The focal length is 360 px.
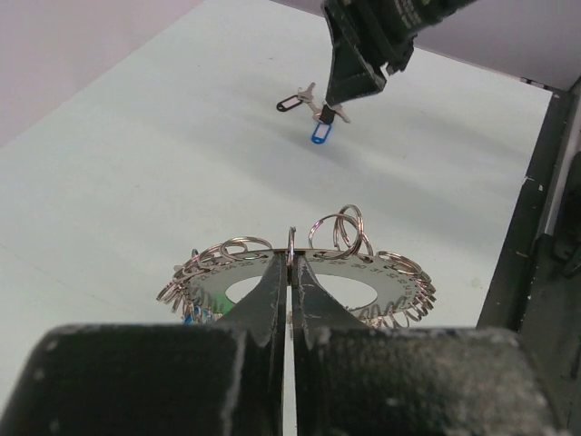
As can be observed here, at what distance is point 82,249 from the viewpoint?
44.0 centimetres

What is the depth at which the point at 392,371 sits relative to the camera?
1.27 inches

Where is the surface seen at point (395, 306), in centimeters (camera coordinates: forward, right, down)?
(20.3, 5.8, 4.9)

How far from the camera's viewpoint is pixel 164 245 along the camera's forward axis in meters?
0.44

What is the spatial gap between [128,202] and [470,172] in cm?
48.1

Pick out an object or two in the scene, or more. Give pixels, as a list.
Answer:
- keyring (363,277)

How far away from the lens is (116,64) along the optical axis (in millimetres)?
632

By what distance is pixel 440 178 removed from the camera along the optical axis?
50.0 cm

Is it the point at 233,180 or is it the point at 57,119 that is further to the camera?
the point at 57,119

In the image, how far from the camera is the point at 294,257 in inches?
5.57

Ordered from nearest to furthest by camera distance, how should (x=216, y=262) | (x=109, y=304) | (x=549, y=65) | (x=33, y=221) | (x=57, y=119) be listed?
(x=216, y=262)
(x=109, y=304)
(x=33, y=221)
(x=57, y=119)
(x=549, y=65)

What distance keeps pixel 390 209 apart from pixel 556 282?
210mm

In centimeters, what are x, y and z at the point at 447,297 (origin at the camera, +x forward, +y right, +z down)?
(40.9, 17.8, 8.9)

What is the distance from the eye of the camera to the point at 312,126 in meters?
0.55

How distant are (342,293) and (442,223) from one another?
0.550 ft

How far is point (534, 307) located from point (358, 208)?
230mm

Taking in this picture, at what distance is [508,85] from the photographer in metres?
0.60
